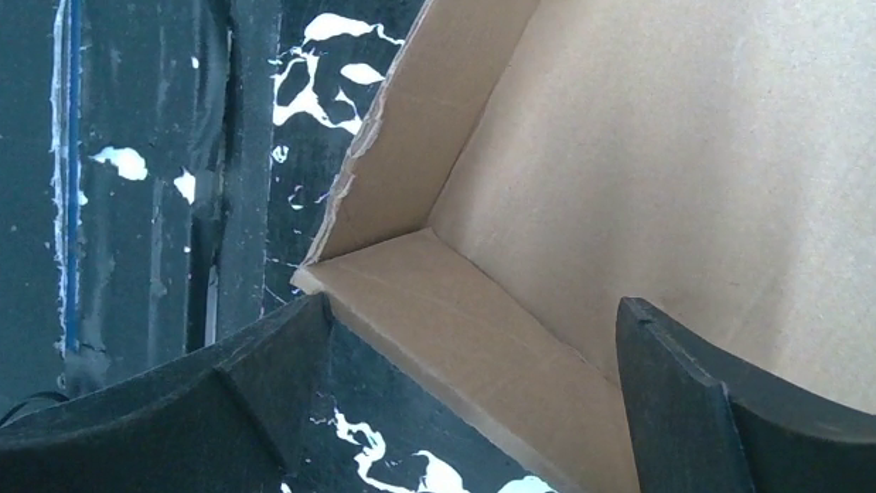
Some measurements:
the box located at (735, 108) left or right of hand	right
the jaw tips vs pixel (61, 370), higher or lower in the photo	higher
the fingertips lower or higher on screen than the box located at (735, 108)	lower
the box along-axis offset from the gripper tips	5.1 cm
